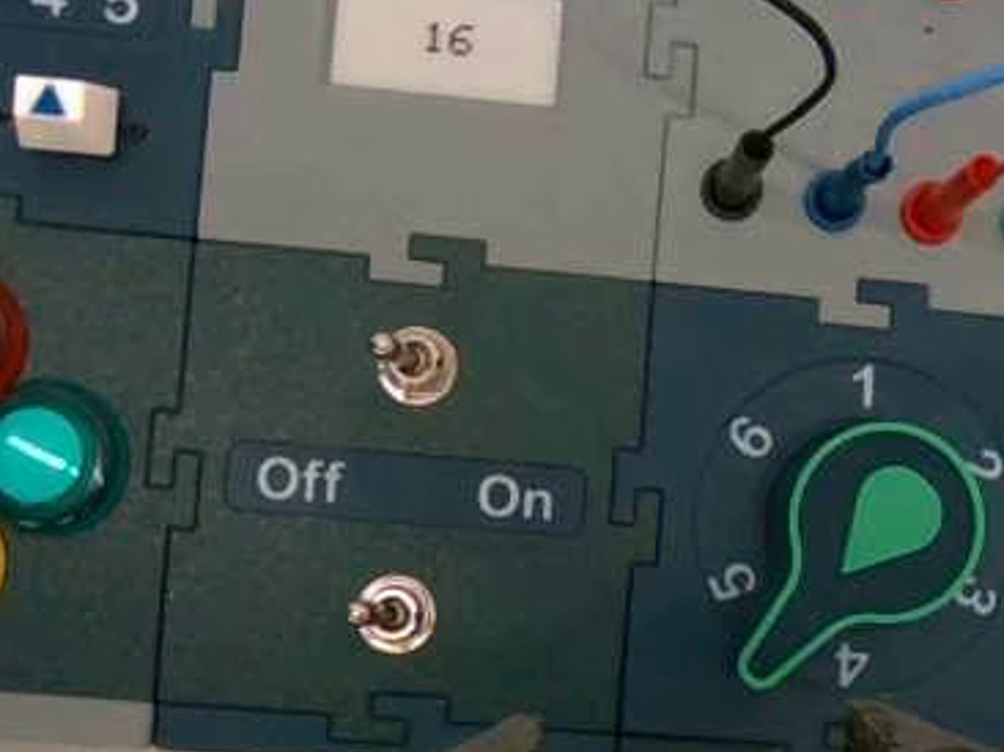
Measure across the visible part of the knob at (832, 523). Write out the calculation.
True size ≈ 3.7 cm
Edges: (804, 461), (880, 626)
Apparent size = sqrt((880 - 804)^2 + (626 - 461)^2) = 182 px
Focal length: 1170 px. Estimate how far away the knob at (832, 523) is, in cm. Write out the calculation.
Distance from the camera = focal length * true size / apparent size = 1170 * 3.7 / 182 = 23.8 cm
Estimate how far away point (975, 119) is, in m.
0.260
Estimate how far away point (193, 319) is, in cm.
24.7
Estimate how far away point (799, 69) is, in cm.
25.8
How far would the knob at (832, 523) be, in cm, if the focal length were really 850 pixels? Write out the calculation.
Distance from the camera = focal length * true size / apparent size = 850 * 3.7 / 182 = 17.3 cm
